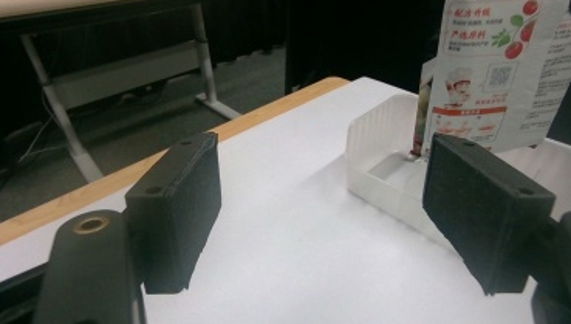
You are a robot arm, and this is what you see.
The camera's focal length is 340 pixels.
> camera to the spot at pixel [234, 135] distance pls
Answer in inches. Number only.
22.9
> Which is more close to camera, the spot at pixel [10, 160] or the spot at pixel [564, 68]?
spot at pixel [564, 68]
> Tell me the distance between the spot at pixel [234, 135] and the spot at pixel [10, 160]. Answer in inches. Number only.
61.6
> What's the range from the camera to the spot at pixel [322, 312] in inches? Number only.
12.1
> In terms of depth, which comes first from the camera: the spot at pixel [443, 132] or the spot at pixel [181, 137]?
spot at pixel [443, 132]
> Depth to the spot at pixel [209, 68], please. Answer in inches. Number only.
75.0
